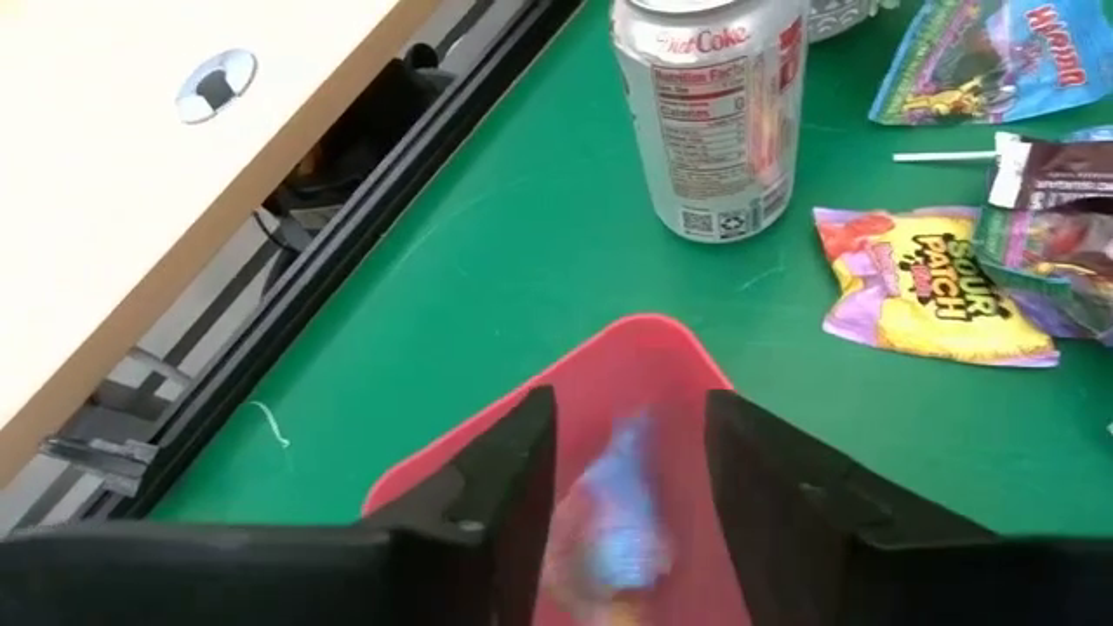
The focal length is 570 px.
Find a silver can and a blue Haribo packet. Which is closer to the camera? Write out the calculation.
Silver can: pixel (713, 53), depth ~ 17.2 cm
Blue Haribo packet: pixel (1002, 59), depth ~ 25.3 cm
Comparison: 17.2 < 25.3
Answer: silver can
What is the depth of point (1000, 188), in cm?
22.1
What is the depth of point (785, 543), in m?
0.07
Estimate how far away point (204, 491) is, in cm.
29.3
